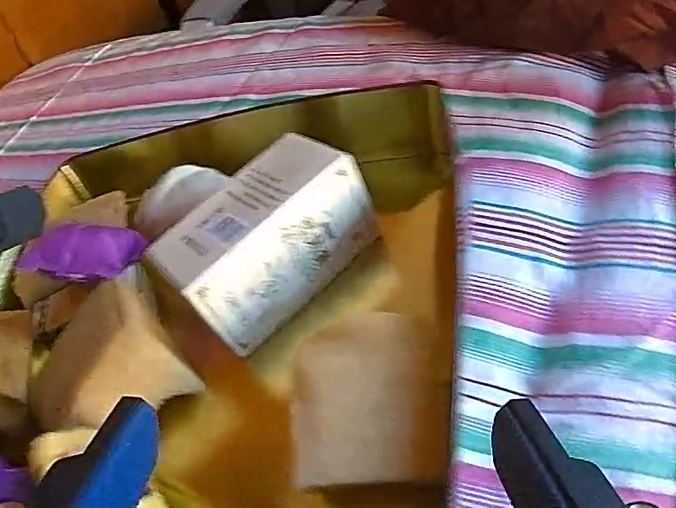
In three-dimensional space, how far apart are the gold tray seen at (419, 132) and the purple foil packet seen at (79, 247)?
about 19.5cm

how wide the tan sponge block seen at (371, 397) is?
about 4.8cm

